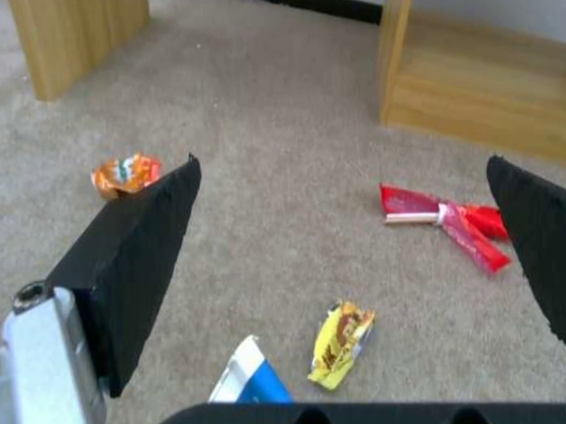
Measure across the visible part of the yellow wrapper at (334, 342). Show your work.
Physical size ≈ 5.2 cm
Edges: (318, 334), (359, 354)
Apparent size = √((359 - 318)² + (354 - 334)²) = 46 px
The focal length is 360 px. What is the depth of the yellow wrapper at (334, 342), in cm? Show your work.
Depth = focal length × physical size / apparent size = 360 × 5.2 / 46 = 40.7 cm
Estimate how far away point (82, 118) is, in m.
0.67
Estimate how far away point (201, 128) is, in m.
0.69
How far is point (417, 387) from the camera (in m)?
0.42
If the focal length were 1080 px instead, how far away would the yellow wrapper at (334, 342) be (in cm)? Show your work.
Depth = focal length × physical size / apparent size = 1080 × 5.2 / 46 = 122.1 cm
